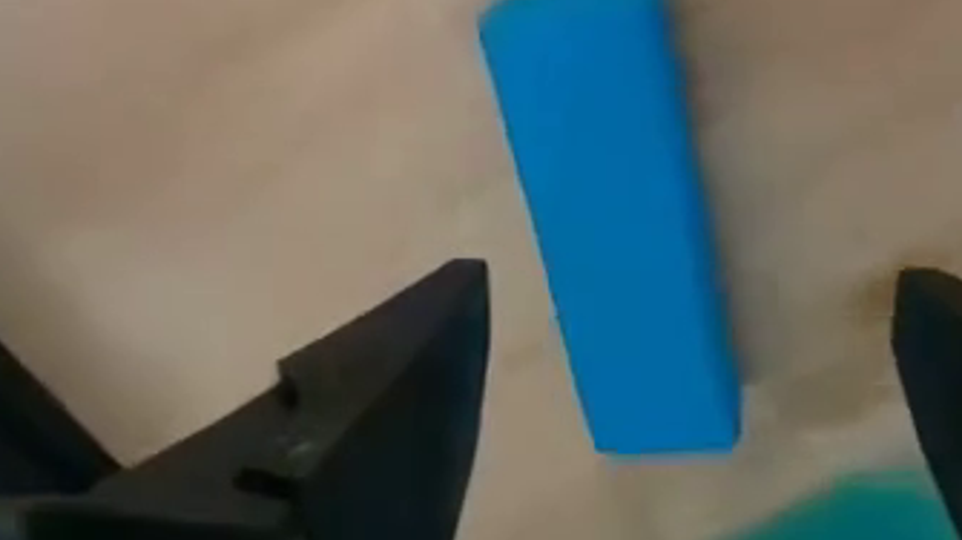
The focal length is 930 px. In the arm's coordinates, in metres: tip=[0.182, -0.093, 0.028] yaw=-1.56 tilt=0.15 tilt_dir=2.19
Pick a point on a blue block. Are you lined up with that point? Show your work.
Blue block: pixel (578, 44)
Where the gripper would land: (696, 207)
Error right in the image: about -0.017 m
Error up in the image: about 0.023 m
Image right, in the arm's axes = (cos(yaw), sin(yaw)) = (cos(-1.56), sin(-1.56)) = (0.011, -1.000)
Image up, in the arm's axes = (-sin(yaw), cos(yaw)) = (1.000, 0.011)
Move = error right * image right + error up * image up = -0.017 * (0.011, -1.000) + 0.023 * (1.000, 0.011) = (0.023, 0.017) m
Goal = tip + move = (0.182, -0.093) + (0.023, 0.017) = (0.205, -0.076) m
Length of the move = sqrt(0.023^2 + 0.017^2) = 0.029 m
Lined up (within 0.02 m)? 0.029 >= 0.02, so no
